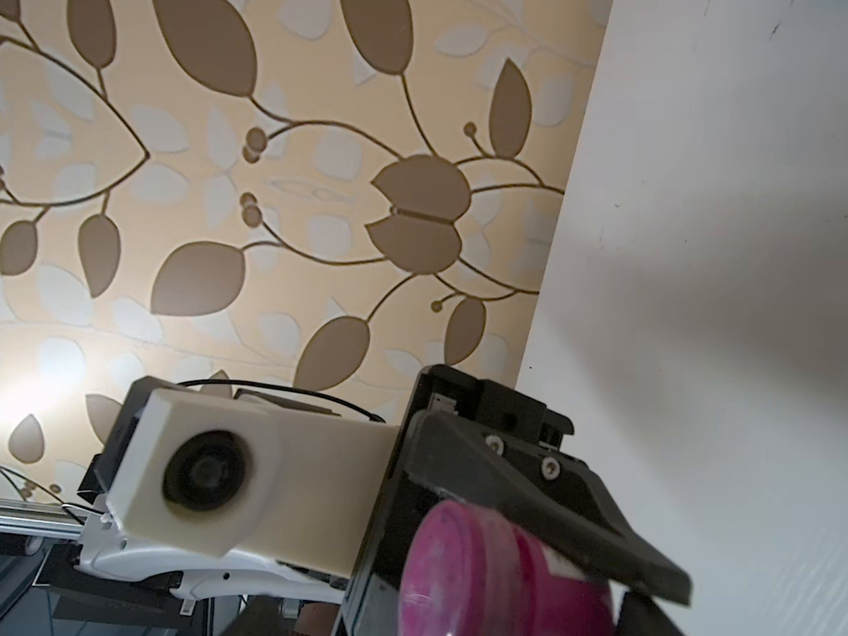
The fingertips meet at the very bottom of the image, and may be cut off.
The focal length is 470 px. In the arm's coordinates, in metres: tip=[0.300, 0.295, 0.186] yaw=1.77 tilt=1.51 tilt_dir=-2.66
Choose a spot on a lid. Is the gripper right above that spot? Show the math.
Lid: pixel (440, 601)
Going straight down, the gripper lands at: (442, 627)
Gap right in the image ≈ 0.003 m
Gap up in the image ≈ 0.004 m
Image right, in the arm's axes = (cos(yaw), sin(yaw)) = (cos(1.77), sin(1.77)) = (-0.198, 0.980)
Image up, in the arm's axes = (-sin(yaw), cos(yaw)) = (-0.980, -0.198)
Move = gap right · image right + gap up · image up = 0.003 · (-0.198, 0.980) + 0.004 · (-0.980, -0.198) = (-0.005, 0.002) m
New position = tip + move = (0.300, 0.295) + (-0.005, 0.002) = (0.295, 0.297) m
Length of the move = √((-0.005)² + 0.002²) = 0.005 m
Lined up (within 0.02 m)? 0.005 < 0.02, so yes
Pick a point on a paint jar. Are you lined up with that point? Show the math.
Paint jar: pixel (561, 618)
Going straight down, the gripper lands at: (442, 627)
Gap right in the image ≈ 0.010 m
Gap up in the image ≈ 0.000 m
Image right, in the arm's axes = (cos(yaw), sin(yaw)) = (cos(1.77), sin(1.77)) = (-0.198, 0.980)
Image up, in the arm's axes = (-sin(yaw), cos(yaw)) = (-0.980, -0.198)
Move = gap right · image right + gap up · image up = 0.010 · (-0.198, 0.980) + 0.000 · (-0.980, -0.198) = (-0.002, 0.010) m
New position = tip + move = (0.300, 0.295) + (-0.002, 0.010) = (0.298, 0.305) m
Length of the move = √((-0.002)² + 0.010²) = 0.010 m
Lined up (within 0.02 m)? 0.010 < 0.02, so yes
